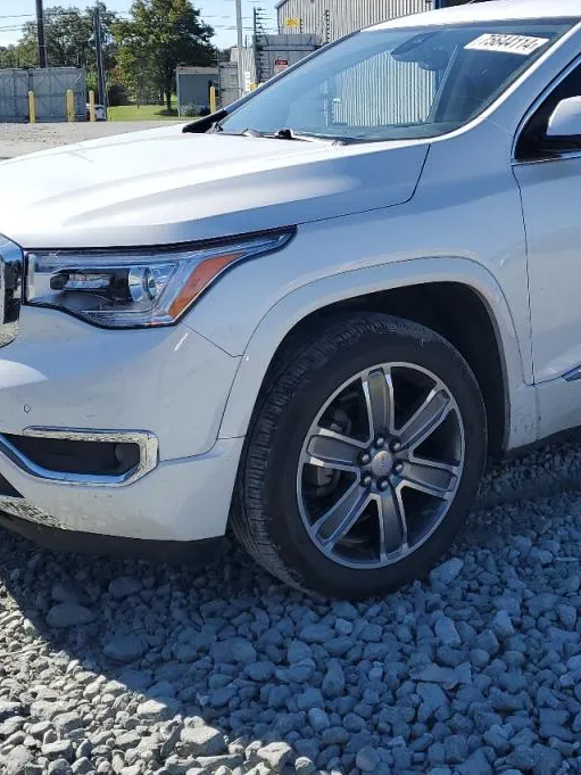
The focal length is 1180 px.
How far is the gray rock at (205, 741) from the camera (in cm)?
290.6
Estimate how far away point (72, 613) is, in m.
3.508
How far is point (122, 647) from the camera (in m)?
3.362
